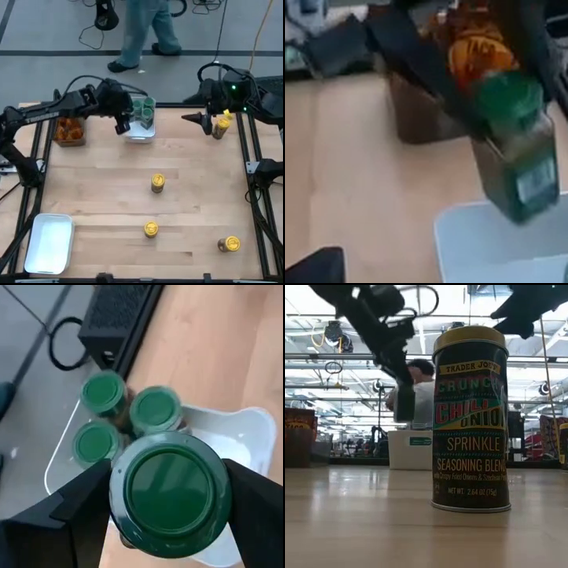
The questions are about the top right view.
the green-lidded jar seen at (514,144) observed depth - 31.3 centimetres
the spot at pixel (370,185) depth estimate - 56.0 centimetres
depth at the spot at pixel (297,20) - 77.0 centimetres
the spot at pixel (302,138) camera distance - 62.2 centimetres
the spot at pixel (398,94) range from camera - 57.6 centimetres
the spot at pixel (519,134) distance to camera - 31.2 centimetres
